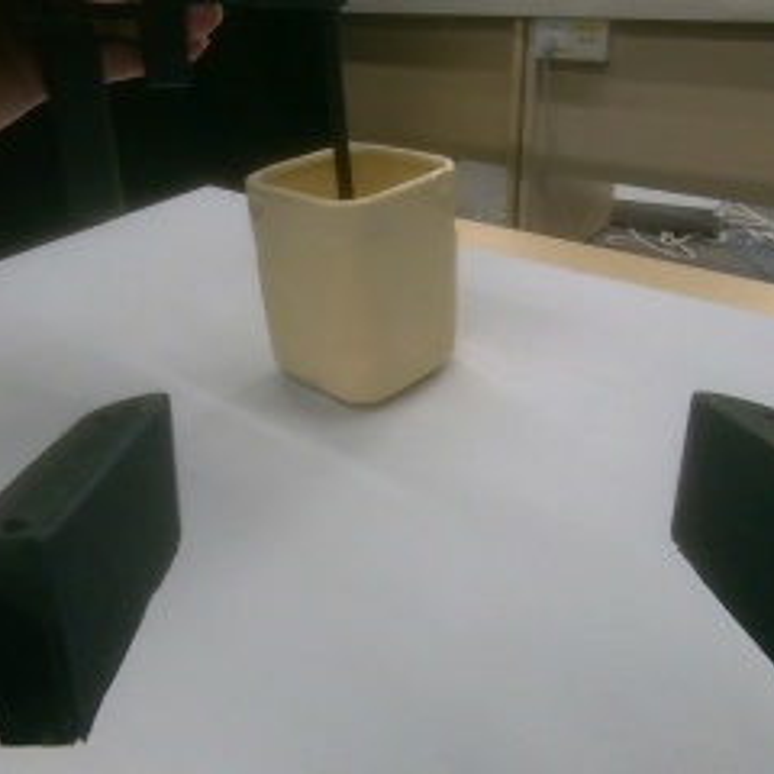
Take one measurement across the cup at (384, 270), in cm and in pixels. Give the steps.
Real span ≈ 9.6 cm
Edges: (262, 276), (456, 268)
Apparent span = √((456 − 262)² + (276 − 268)²) = 194 px
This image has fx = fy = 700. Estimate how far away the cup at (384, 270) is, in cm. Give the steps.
Depth = focal length × real span ÷ apparent span = 700 × 9.6 ÷ 194 = 34.6 cm
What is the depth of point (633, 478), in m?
0.30
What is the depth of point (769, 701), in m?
0.21
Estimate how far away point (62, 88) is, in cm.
28.0
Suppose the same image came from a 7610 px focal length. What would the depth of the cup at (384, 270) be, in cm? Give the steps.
Depth = focal length × real span ÷ apparent span = 7610 × 9.6 ÷ 194 = 376.6 cm
